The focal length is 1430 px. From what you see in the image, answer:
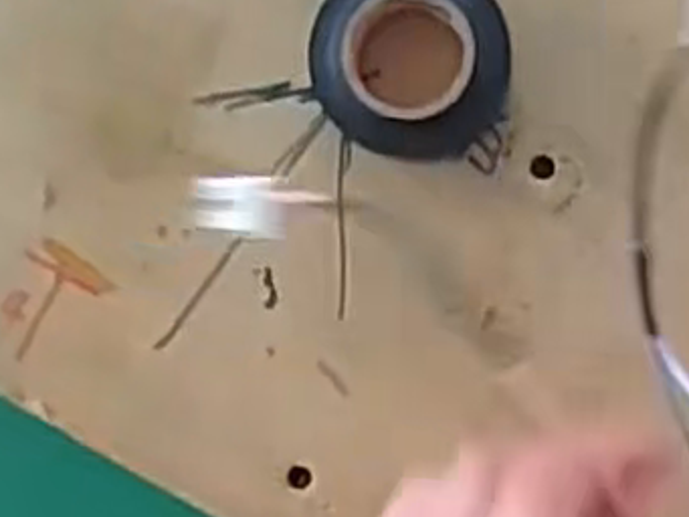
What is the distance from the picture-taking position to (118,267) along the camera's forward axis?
0.42m

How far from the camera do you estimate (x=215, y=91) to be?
16.62 inches

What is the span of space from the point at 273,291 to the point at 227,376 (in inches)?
1.10

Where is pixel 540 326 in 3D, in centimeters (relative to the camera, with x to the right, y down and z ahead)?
(5.5, 1.9, 40.1)

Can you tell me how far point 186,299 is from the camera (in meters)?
0.42

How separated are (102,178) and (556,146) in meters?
0.13

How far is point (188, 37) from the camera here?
0.42m

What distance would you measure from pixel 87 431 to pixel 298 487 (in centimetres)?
6.4

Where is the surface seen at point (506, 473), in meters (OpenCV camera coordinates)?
(0.036, 0.048, 0.322)

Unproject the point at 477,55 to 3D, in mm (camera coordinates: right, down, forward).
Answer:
(37, -56, 392)

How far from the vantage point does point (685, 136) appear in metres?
0.40

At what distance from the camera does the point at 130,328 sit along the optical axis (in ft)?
1.38

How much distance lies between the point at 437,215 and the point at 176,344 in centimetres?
8.4

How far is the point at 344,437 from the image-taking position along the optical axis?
1.353 ft

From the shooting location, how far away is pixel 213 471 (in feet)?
1.37

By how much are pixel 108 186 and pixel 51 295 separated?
1.40 inches

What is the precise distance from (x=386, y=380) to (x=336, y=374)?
0.048ft

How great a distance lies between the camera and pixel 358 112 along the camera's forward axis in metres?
0.39
